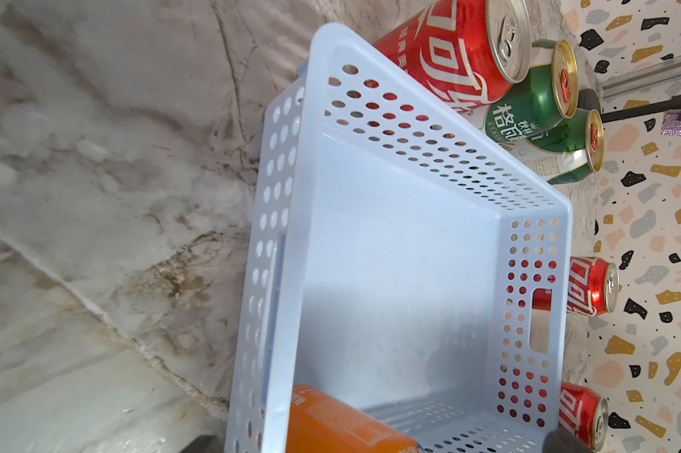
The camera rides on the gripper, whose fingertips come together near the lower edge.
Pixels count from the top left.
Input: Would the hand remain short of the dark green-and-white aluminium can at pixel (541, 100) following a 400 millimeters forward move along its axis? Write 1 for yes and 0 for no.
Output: 0
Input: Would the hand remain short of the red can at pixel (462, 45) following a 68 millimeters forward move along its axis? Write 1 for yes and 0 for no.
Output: 1
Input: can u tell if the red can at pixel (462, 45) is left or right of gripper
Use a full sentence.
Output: Relative to my fingers, the red can at pixel (462, 45) is on my right.
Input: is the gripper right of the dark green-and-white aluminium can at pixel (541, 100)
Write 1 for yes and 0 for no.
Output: 0
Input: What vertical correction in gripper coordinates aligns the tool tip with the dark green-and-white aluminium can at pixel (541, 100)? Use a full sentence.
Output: The gripper's vertical error to the dark green-and-white aluminium can at pixel (541, 100), expressed in its own frame, is 77 millimeters up.
